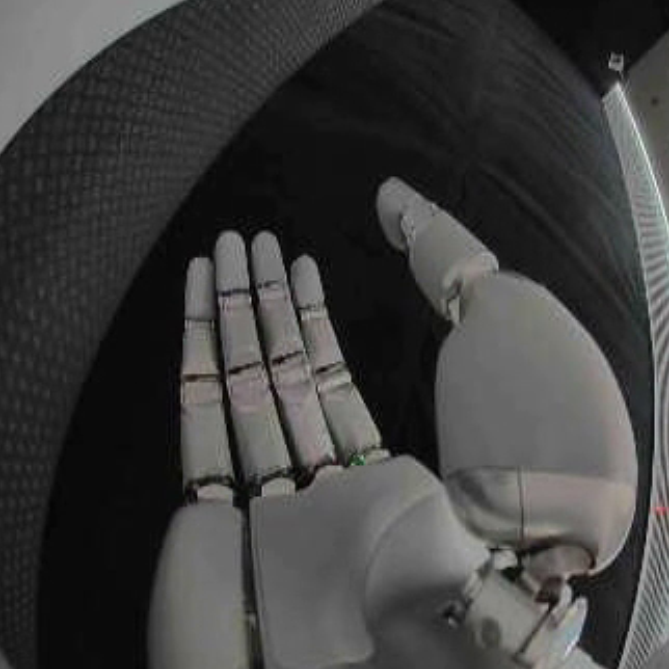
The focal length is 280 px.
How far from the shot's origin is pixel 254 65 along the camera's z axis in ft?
0.710

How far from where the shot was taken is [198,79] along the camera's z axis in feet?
0.535

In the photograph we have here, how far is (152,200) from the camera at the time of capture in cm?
19.2

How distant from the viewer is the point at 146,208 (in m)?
0.189

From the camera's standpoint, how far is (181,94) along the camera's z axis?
15.7cm

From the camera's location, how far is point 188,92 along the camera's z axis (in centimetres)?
16.2

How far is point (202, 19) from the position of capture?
0.421ft

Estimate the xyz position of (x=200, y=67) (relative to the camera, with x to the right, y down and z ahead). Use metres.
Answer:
(-0.106, -0.148, 0.157)

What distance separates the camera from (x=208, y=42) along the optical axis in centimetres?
14.7

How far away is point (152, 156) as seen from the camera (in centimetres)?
16.6
